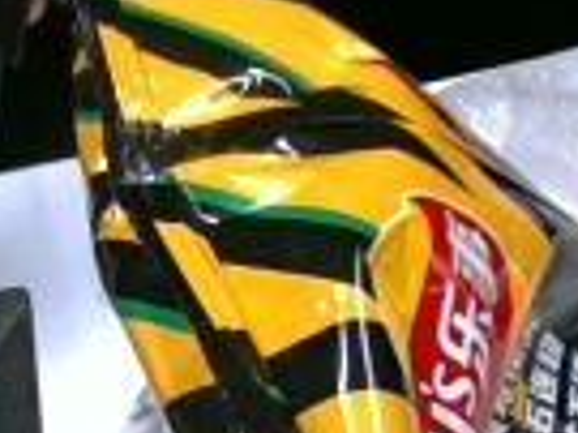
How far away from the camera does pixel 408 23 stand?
1.268 meters

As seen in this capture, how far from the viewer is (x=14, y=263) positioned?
391 mm

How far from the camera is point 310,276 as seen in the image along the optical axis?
0.114 m

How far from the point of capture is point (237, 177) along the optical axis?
0.123m

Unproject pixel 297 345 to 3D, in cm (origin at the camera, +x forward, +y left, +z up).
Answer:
(10.9, -0.1, -1.5)

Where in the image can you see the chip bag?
(331, 327)

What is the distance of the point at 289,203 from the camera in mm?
121

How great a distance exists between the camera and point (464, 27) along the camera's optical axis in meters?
1.300

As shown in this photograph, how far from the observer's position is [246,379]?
0.107 metres

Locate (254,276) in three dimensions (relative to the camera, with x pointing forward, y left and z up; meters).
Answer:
(0.114, 0.004, -0.007)

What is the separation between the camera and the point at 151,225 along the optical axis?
0.119 metres
